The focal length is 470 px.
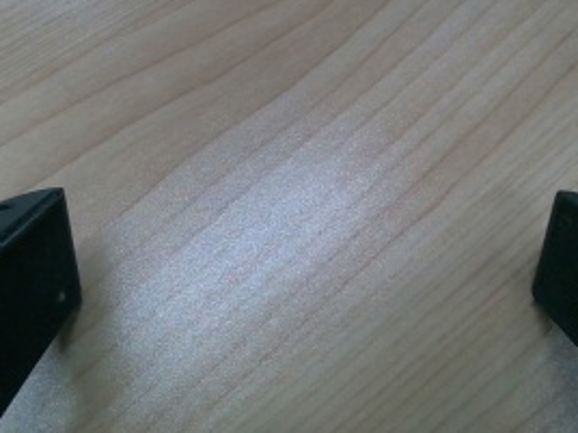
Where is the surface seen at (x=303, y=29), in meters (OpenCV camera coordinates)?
(0.004, -0.050, 0.125)

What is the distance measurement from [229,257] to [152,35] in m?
0.065

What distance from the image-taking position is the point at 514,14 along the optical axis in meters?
0.130

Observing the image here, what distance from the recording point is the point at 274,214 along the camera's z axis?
0.105 metres

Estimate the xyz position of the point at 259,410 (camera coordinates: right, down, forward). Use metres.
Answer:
(-0.006, 0.037, 0.090)

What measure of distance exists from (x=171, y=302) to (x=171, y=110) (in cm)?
4.7

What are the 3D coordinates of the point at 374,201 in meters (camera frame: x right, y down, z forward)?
(0.019, -0.003, 0.107)

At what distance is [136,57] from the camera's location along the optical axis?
0.393ft

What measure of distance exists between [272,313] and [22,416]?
5.2cm

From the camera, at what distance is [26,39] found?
121 millimetres

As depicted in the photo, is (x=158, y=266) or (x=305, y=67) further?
(x=305, y=67)

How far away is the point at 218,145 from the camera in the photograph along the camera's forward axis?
11.1 centimetres

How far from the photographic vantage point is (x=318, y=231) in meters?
0.104

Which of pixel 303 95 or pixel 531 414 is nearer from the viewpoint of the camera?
pixel 531 414

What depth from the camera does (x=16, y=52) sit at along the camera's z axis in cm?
11.9

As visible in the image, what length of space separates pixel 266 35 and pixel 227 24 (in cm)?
1.1

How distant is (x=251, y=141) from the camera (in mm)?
112

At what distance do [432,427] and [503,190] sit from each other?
0.055 m

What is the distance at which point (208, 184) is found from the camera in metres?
0.107

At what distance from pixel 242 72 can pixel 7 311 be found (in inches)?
3.10
